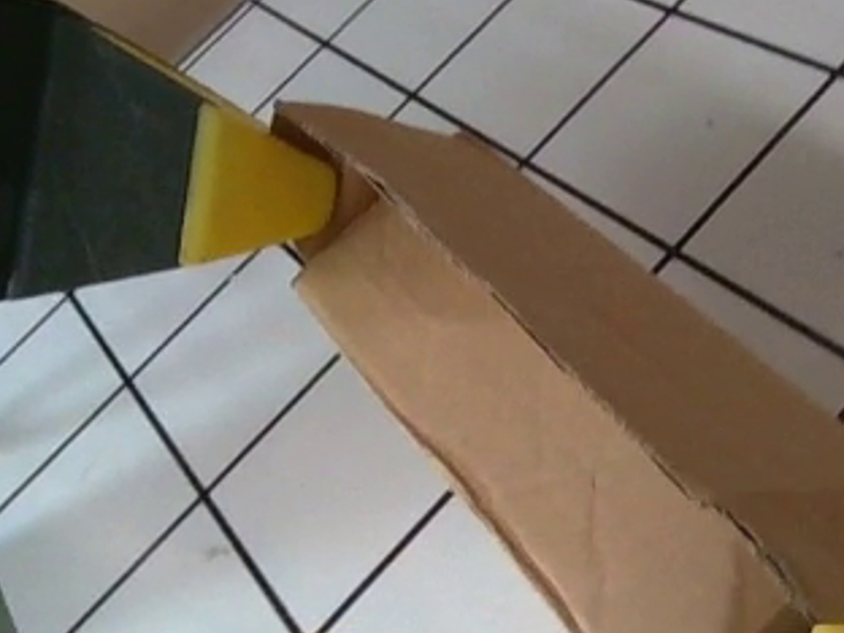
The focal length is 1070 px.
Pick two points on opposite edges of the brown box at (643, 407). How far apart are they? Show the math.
True span ≈ 5.5 cm
Edges: (495, 531), (730, 335)
Apparent span = sqrt((730 - 495)^2 + (531 - 335)^2) = 306 px
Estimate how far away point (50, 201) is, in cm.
21.5
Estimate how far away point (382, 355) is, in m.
0.23
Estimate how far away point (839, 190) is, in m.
0.40
